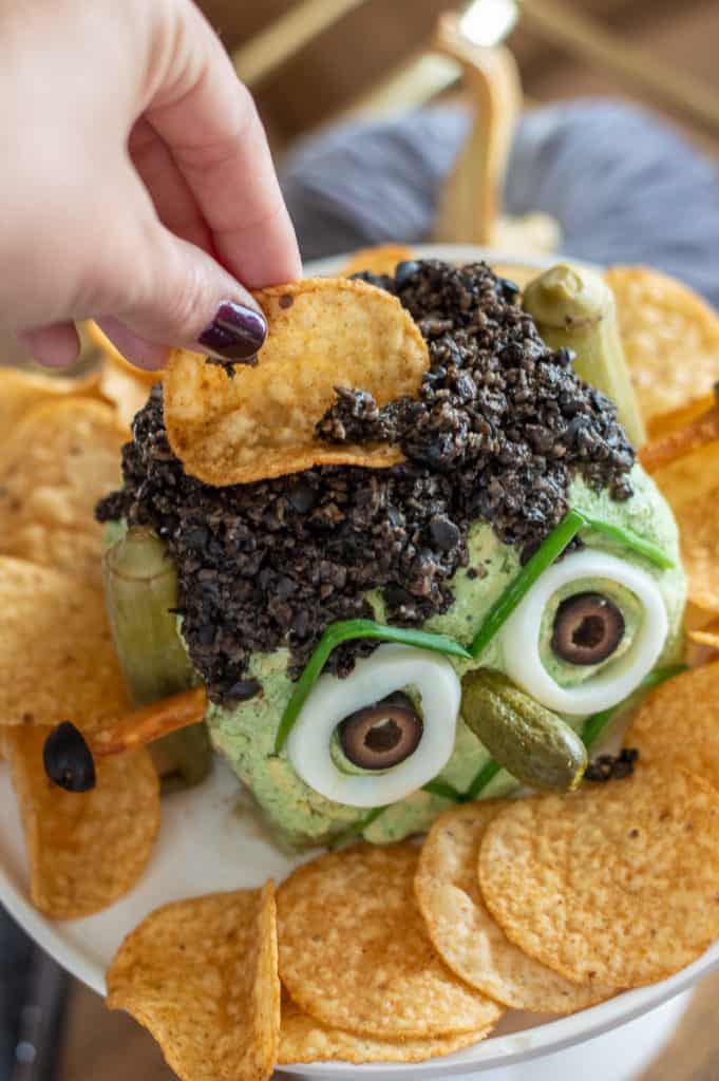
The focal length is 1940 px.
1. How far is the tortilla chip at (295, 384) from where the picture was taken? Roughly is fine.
16 inches
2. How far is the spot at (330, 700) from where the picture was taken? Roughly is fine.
16 inches
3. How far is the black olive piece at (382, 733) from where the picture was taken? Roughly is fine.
16 inches
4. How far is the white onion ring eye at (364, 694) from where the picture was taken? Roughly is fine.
16 inches
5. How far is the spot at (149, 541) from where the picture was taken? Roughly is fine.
16 inches
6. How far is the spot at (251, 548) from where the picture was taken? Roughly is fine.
16 inches
